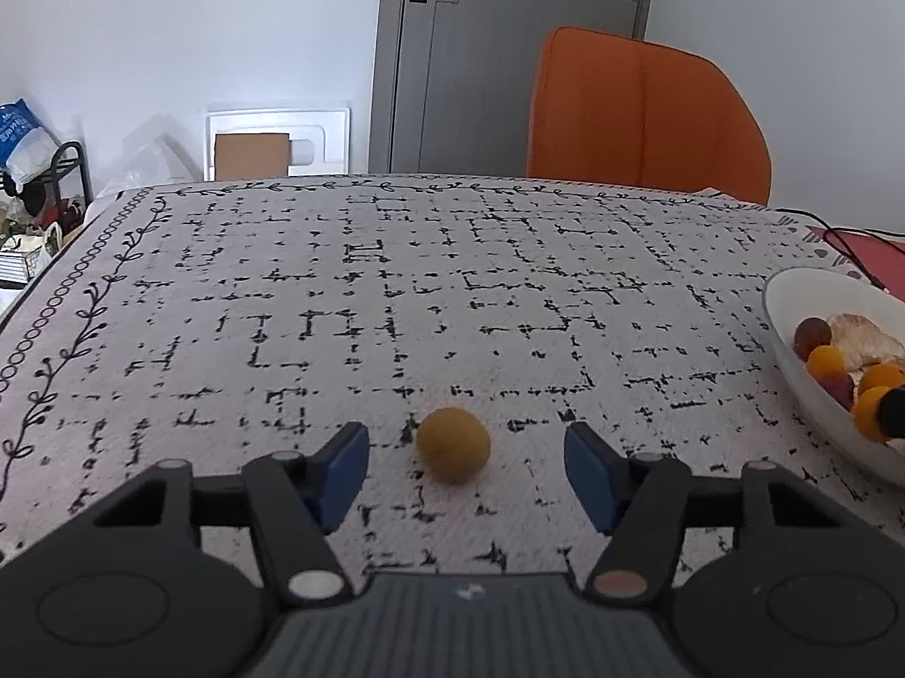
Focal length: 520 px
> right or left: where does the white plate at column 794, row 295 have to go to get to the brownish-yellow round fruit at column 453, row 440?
left
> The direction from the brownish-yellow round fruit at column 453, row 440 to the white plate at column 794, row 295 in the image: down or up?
up
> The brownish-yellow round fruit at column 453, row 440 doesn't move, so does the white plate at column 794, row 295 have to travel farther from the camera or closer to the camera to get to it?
closer
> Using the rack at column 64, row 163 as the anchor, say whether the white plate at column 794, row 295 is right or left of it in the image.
right
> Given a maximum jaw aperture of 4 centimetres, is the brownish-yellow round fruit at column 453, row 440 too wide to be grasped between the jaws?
No.
